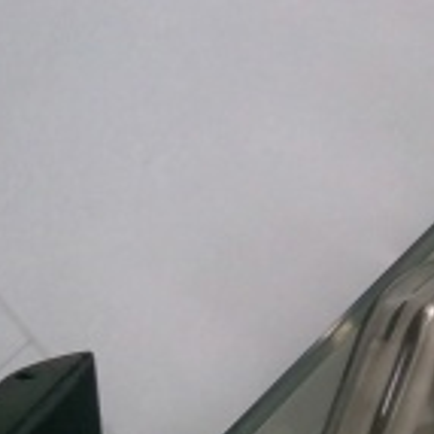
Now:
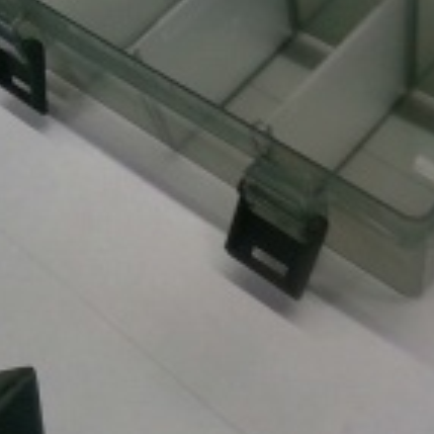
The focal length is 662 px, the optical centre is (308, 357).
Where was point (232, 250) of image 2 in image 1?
out of view
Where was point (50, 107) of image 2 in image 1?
out of view
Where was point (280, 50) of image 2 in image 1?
out of view
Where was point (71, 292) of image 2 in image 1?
out of view
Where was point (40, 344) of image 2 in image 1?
out of view
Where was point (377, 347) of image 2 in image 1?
out of view
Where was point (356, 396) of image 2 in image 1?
out of view
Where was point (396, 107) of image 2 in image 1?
out of view
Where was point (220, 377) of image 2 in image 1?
out of view
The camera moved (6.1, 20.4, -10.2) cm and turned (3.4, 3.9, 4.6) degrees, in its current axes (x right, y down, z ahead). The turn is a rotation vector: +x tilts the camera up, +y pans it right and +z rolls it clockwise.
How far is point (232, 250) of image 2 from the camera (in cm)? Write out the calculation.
Match in image 1: out of view, so can't triangulate
Depth ≈ 18.7 cm
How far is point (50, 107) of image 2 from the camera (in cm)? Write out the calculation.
Match in image 1: out of view, so can't triangulate
Depth ≈ 23.3 cm
